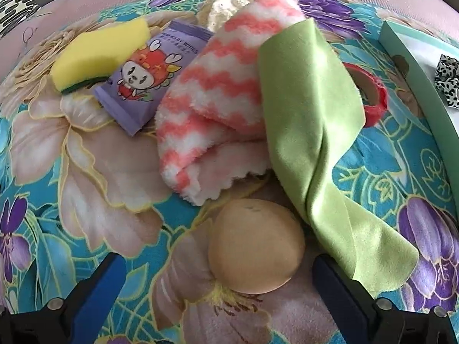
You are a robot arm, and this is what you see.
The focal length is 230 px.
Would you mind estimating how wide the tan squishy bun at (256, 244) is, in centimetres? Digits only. 4.9
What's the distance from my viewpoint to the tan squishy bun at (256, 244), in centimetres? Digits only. 10.5
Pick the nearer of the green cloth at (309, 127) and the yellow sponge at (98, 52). green cloth
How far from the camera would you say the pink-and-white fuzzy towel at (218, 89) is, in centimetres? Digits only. 10.3
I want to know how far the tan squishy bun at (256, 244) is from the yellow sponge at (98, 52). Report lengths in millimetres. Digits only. 198
